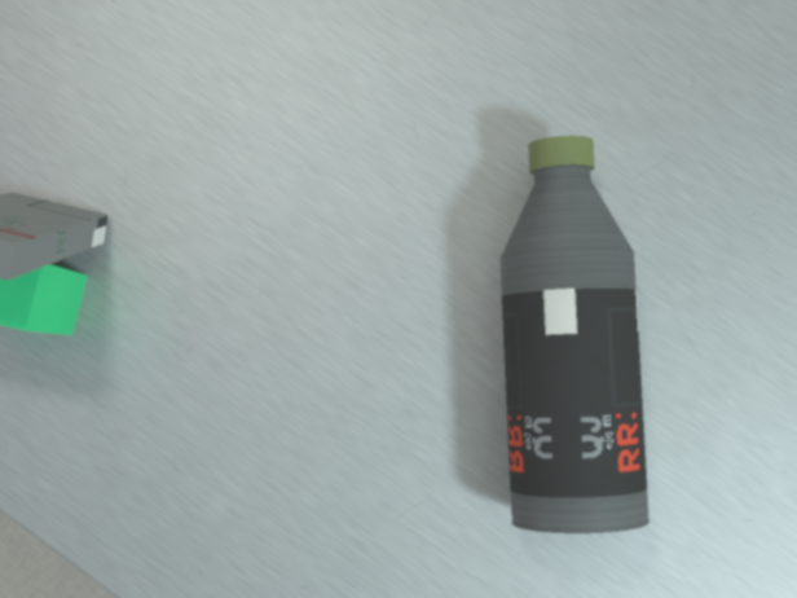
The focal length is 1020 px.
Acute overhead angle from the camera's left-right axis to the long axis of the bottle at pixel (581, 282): 88°
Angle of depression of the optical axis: 86°
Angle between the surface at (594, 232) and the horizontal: 32°
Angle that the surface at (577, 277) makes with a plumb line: 88°
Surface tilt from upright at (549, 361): 62°
